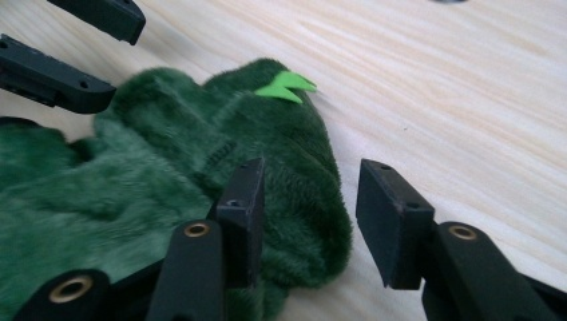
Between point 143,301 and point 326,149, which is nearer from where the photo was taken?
point 143,301

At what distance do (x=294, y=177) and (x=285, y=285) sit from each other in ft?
0.177

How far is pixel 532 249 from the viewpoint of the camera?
136 mm

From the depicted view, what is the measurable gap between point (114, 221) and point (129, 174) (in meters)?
0.021

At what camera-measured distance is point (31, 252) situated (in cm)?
11.3

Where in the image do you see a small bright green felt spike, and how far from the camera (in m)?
(286,86), 0.136 m

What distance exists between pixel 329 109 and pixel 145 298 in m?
0.141

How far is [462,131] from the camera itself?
0.163 meters

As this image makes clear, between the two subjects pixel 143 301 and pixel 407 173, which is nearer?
pixel 143 301

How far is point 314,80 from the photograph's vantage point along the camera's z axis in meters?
0.185

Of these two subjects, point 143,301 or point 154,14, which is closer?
point 143,301

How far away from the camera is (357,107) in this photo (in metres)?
0.175

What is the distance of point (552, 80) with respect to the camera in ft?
0.565

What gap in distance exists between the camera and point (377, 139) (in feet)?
0.542

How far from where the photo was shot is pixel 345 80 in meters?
0.184

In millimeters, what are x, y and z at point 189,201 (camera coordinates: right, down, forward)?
(-34, 15, 104)

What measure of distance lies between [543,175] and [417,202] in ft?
0.417

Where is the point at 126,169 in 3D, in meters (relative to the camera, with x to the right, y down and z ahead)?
(-0.070, 0.004, 0.129)
